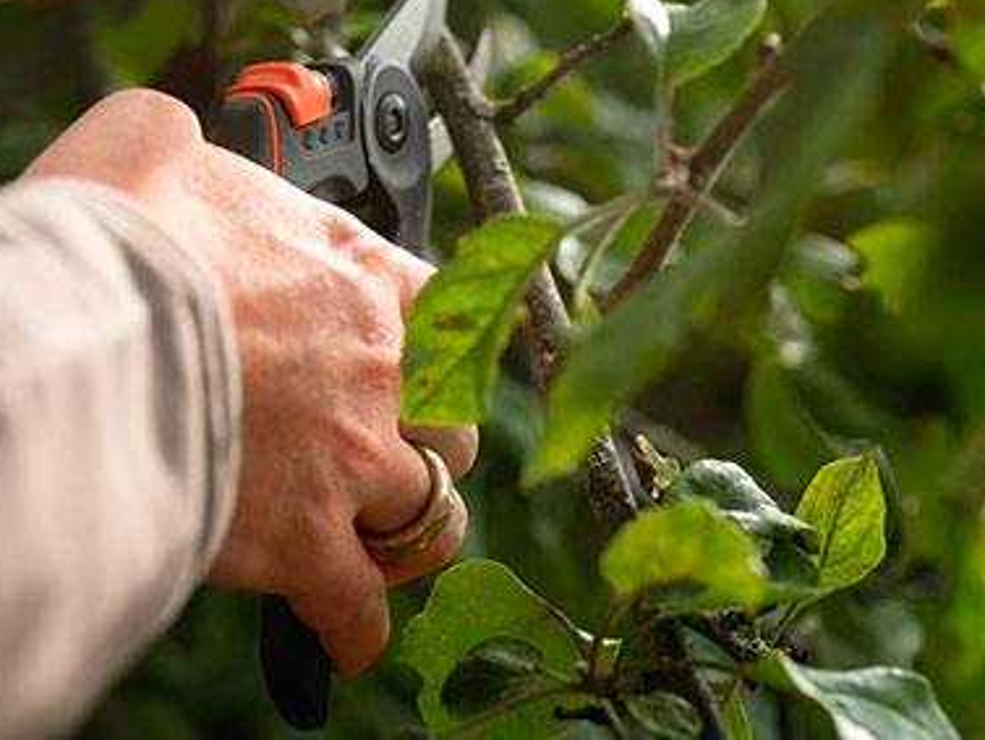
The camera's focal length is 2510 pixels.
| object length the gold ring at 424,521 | 2 centimetres. |
